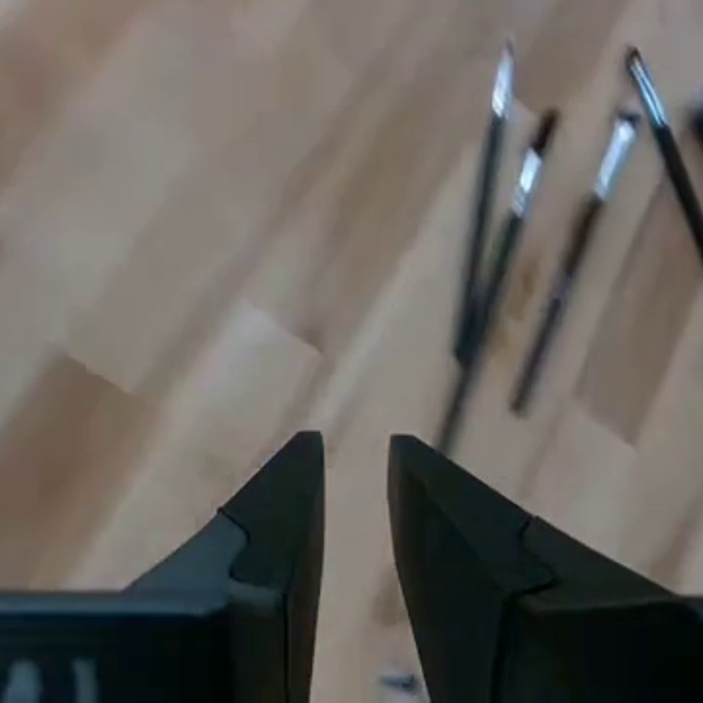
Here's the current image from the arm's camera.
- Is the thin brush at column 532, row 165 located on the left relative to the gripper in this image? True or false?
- False.
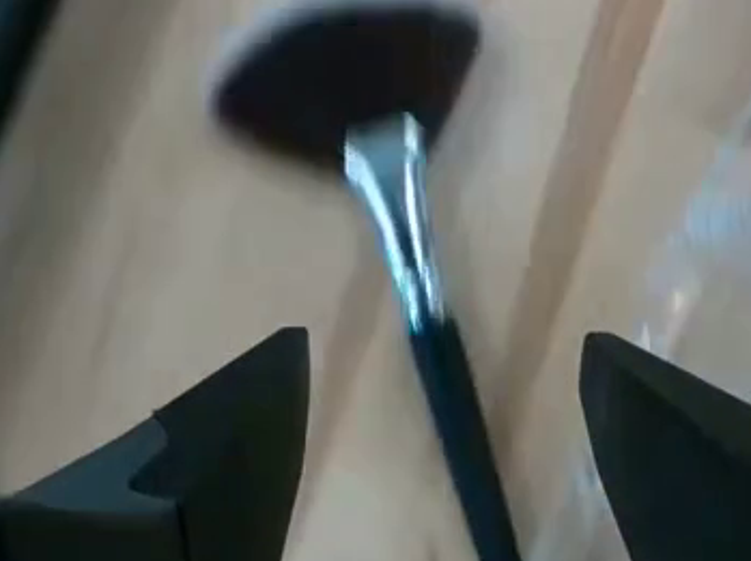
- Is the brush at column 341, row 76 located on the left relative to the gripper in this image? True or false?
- True.
